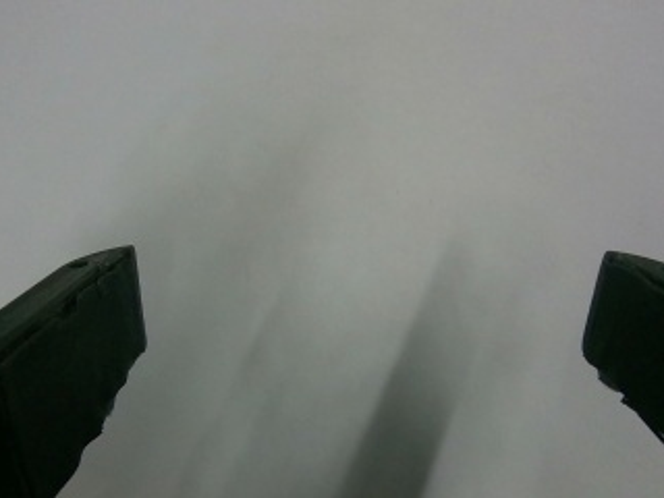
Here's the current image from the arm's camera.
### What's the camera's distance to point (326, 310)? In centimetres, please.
14.0 cm

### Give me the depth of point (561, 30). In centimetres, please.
18.7 cm

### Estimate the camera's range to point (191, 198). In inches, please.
5.9 in

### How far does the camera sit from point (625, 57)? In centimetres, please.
18.5 cm

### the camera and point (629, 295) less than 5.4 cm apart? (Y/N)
N

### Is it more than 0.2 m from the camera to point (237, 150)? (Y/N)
N

